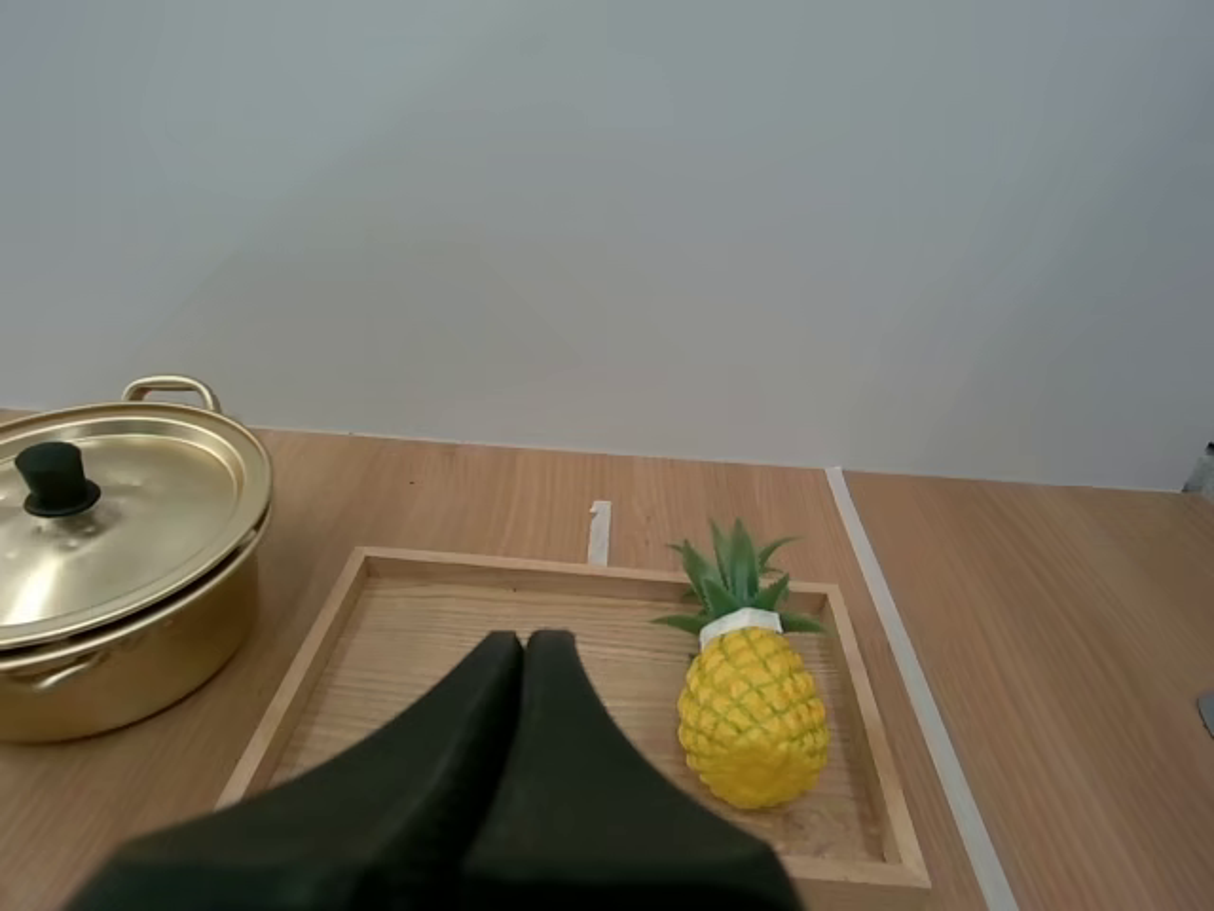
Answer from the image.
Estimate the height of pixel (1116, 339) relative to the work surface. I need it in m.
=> About 0.114 metres
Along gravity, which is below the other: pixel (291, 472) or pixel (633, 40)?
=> Pixel (291, 472)
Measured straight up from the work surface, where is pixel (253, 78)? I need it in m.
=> About 0.233 metres
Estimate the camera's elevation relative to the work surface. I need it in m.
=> About 0.284 metres
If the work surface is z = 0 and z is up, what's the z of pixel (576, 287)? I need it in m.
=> About 0.123 metres
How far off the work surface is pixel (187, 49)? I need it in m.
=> About 0.245 metres
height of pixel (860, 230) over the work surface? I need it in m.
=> About 0.171 metres
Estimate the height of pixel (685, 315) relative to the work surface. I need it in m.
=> About 0.109 metres
